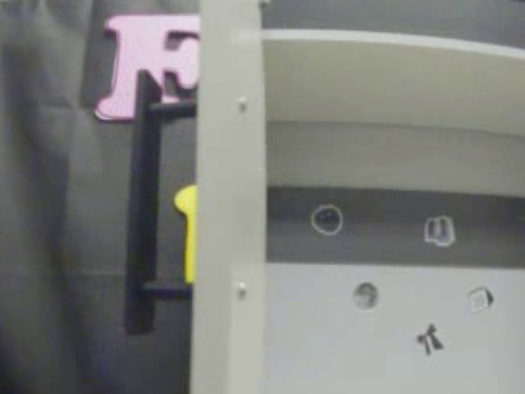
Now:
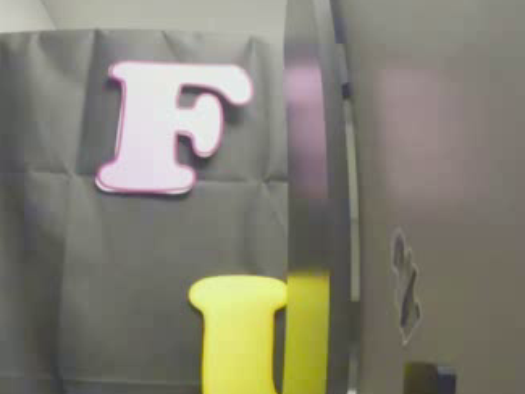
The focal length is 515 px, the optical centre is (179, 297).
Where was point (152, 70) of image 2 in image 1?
[143, 21]
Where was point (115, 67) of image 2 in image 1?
[111, 20]
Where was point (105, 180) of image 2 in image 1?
[103, 110]
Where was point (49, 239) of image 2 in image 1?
[55, 161]
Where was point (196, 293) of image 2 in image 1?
[180, 198]
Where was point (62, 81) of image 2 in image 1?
[66, 34]
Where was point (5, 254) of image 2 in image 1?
[18, 174]
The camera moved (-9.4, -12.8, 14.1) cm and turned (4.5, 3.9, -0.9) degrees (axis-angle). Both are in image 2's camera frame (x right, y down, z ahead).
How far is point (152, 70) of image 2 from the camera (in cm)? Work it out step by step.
Match in image 1: (143, 21)
Lens distortion: too large to triangulate
Depth by eye ≈ 95.5 cm
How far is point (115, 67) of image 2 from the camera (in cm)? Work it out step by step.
Match in image 1: (111, 20)
Lens distortion: too large to triangulate
Depth by eye ≈ 95.1 cm
